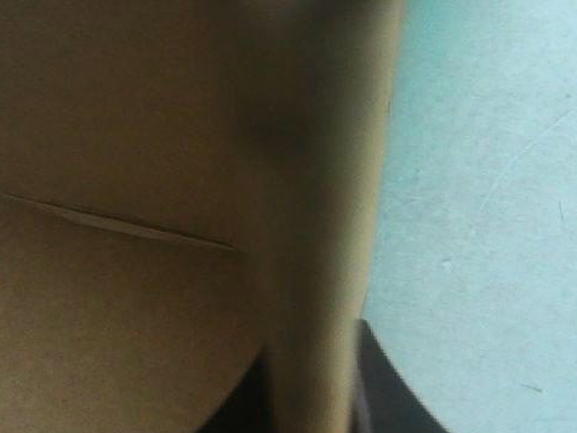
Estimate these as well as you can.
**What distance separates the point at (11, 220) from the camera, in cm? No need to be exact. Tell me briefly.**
It's about 22 cm away.

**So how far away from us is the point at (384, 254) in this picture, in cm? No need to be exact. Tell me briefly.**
22 cm or so.

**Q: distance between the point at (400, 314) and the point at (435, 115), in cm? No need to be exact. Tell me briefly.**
Straight line: 9 cm.

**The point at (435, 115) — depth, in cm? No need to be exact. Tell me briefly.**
24 cm, roughly.

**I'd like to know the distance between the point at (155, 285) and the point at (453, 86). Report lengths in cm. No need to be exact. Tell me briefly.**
Estimated: 15 cm.

